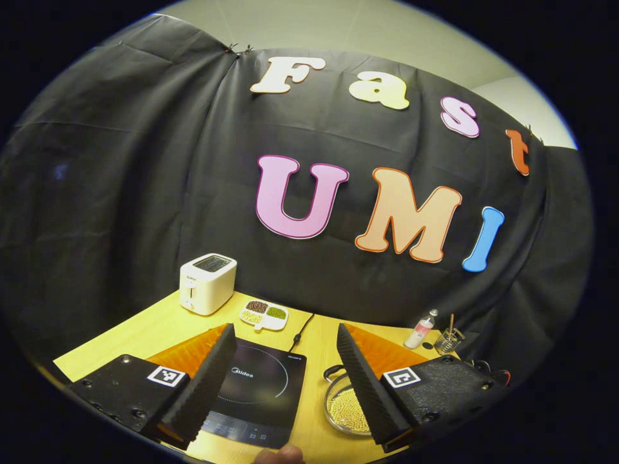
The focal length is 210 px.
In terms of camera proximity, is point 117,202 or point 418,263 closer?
point 117,202

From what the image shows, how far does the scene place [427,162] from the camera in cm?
59.3

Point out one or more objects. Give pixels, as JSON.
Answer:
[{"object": "pot", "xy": [344, 405]}, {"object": "cooktop", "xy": [262, 393]}]

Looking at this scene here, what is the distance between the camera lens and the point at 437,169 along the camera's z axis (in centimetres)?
59.1

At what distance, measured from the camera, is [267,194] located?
68.5cm

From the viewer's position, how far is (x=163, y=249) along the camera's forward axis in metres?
0.668

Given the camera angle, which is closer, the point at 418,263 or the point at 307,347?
the point at 307,347

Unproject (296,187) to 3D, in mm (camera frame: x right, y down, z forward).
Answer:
(-42, -168, 673)

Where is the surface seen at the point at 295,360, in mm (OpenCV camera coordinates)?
(-24, 352, 408)

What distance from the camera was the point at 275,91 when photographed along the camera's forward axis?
2.099ft

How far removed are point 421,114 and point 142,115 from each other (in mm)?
999

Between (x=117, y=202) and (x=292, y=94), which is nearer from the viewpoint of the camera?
(x=117, y=202)

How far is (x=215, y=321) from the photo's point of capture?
529mm

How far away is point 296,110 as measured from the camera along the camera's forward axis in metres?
0.638

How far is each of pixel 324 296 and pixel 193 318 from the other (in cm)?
45.8

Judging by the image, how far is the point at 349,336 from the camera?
12.4 centimetres

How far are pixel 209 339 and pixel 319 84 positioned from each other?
0.903m

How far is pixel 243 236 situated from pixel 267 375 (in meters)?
0.529
